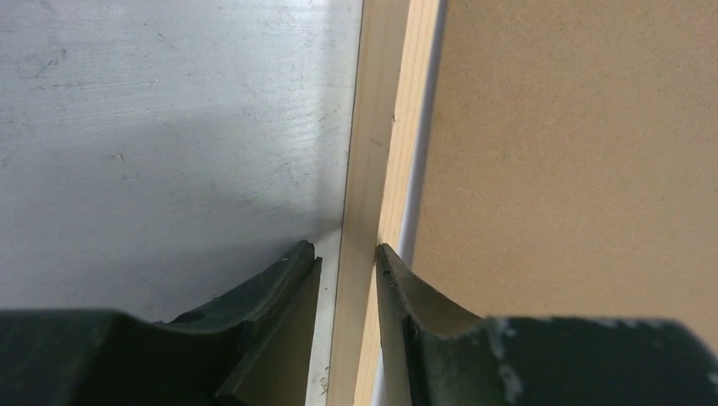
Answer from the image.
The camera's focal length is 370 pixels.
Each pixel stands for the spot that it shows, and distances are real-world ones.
direct distance the spot at [444, 322]–the spot at [127, 60]	0.091 m
the spot at [444, 322] camera depth	0.071 m
the spot at [222, 123] depth	0.106 m
measured depth of the spot at [33, 174]	0.081 m
depth separation the spot at [127, 60] to the spot at [490, 59]	0.065 m
